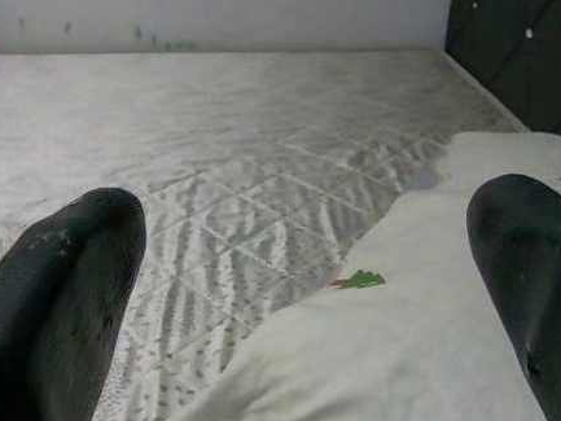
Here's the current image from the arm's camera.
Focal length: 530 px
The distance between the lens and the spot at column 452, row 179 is 23.5 inches.
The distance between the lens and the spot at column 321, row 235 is 28.8 inches.
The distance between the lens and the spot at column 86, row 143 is 37.5 inches.
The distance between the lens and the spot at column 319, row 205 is 31.2 inches.
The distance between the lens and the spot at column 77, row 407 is 3.0 inches.
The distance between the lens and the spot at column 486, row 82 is 46.0 inches.
